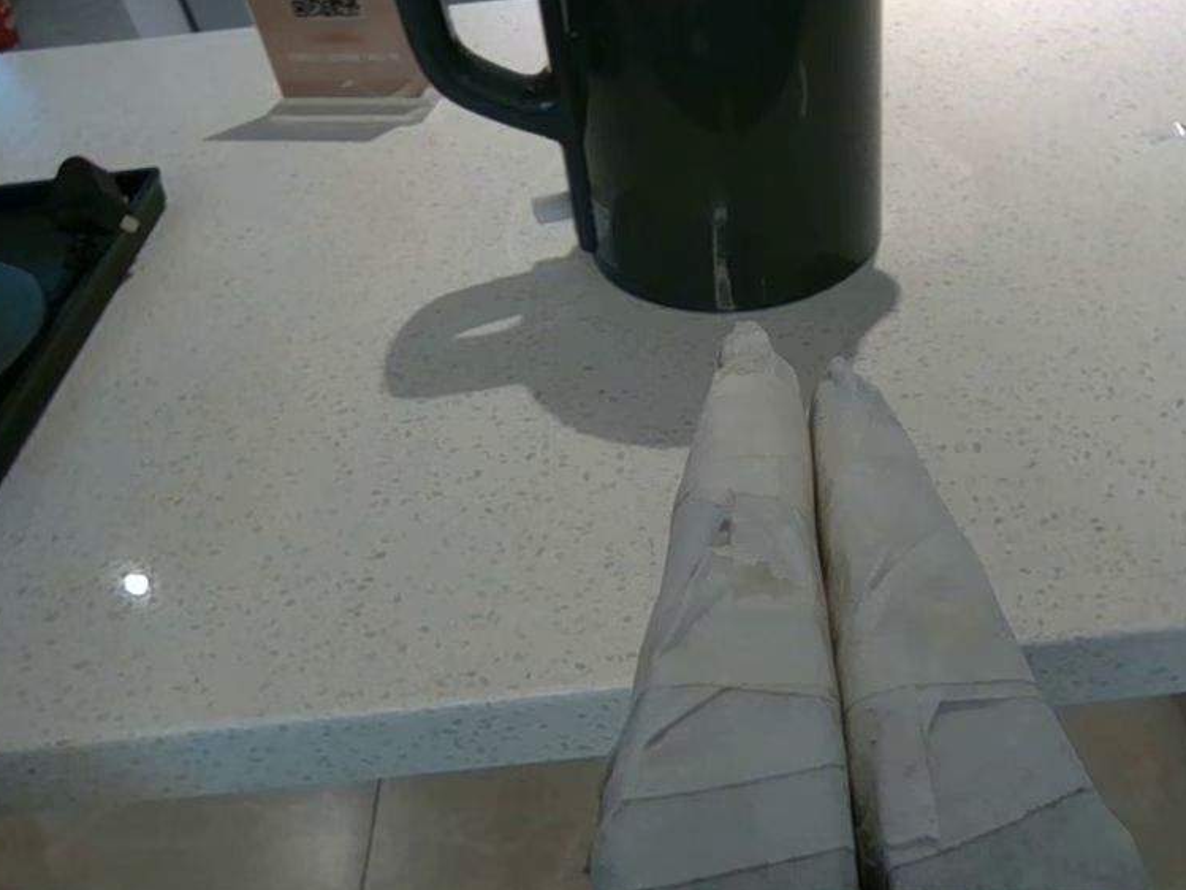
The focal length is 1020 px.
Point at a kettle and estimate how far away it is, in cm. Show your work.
Pixel: (729, 103)
Edge pixels: (455, 103), (881, 103)
Size in the image = 881 - 455 = 426 px
Actual size ≈ 17.3 cm
Distance = focal length * actual size / size in the image = 1020 * 17.3 / 426 = 41.4 cm
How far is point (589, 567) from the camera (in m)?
0.348
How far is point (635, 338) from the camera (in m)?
0.436
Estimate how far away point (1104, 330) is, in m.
0.421
